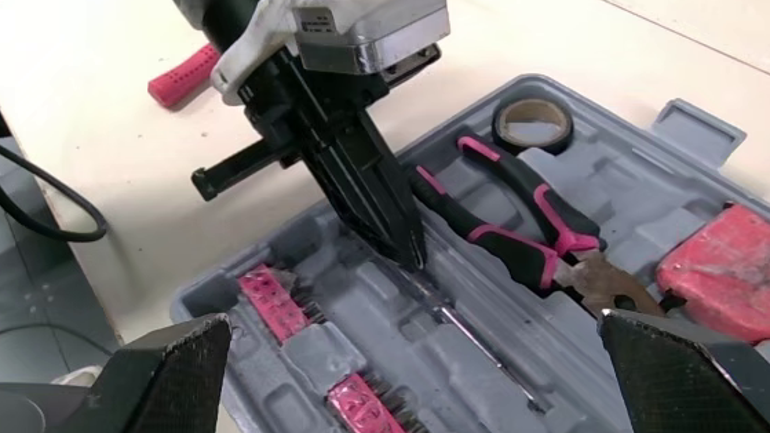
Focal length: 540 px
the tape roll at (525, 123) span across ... 0.044 meters
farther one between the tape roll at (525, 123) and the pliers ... The tape roll
